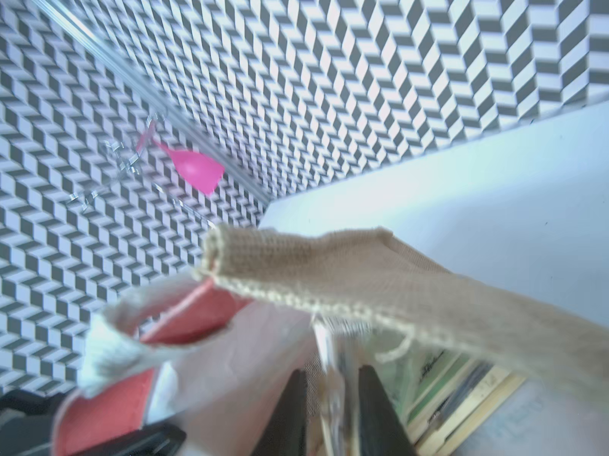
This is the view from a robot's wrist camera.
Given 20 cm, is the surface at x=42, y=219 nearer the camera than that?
no
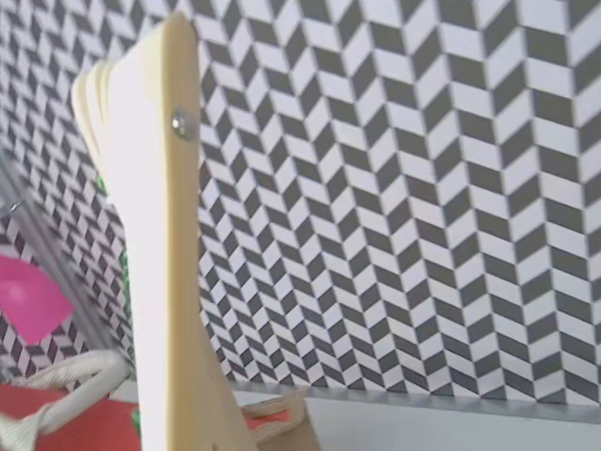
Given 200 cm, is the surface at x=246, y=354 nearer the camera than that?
yes
